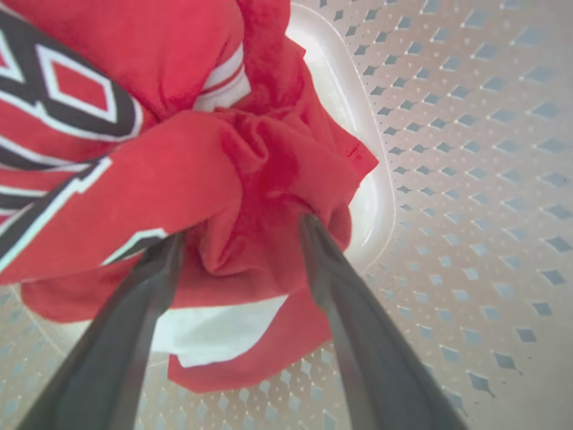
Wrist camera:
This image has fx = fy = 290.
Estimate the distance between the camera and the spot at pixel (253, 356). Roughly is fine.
15 cm
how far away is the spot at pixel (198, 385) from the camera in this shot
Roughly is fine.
16 cm
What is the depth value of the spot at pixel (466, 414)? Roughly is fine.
12 cm
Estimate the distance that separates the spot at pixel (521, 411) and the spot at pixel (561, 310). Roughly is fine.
4 cm
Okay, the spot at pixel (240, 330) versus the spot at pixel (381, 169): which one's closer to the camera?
the spot at pixel (240, 330)
